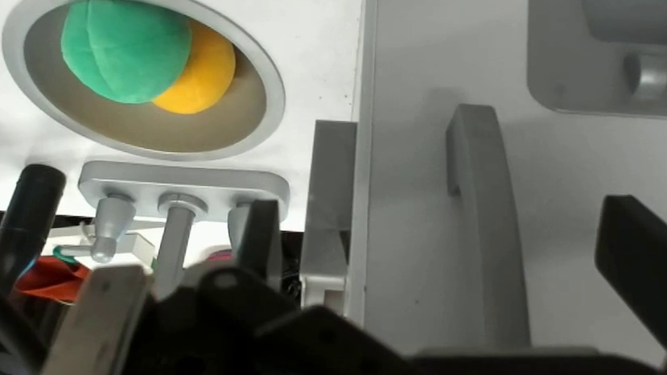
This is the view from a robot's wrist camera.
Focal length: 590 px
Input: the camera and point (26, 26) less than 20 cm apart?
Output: nope
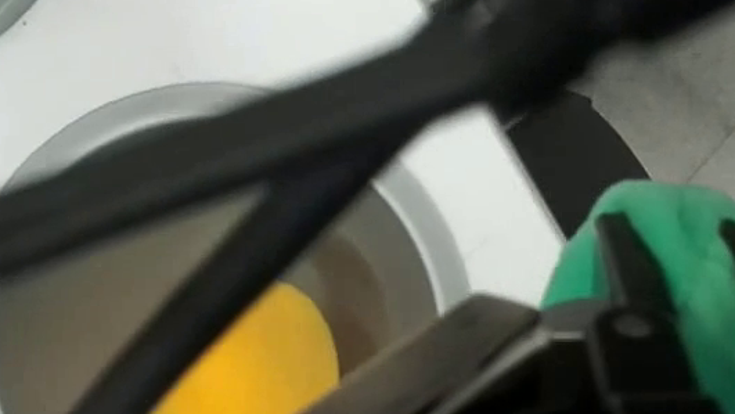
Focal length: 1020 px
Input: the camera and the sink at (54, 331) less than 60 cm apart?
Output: yep
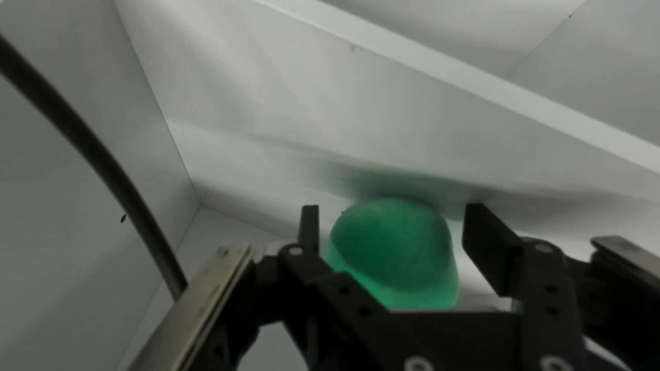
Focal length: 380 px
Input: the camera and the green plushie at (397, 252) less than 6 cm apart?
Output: nope
